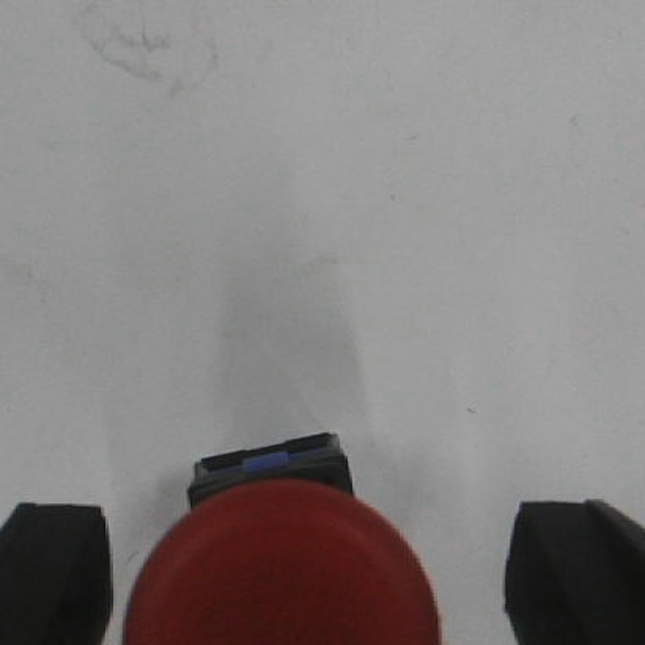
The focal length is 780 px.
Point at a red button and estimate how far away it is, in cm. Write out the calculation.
Pixel: (285, 628)
Edges: (126, 617), (436, 617)
Size in the image = 436 − 126 = 310 px
True size ≈ 3.9 cm
Distance = focal length × true size ÷ size in the image = 780 × 3.9 ÷ 310 = 9.8 cm
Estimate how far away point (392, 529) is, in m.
0.10
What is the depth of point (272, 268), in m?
0.17
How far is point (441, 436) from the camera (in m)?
0.17
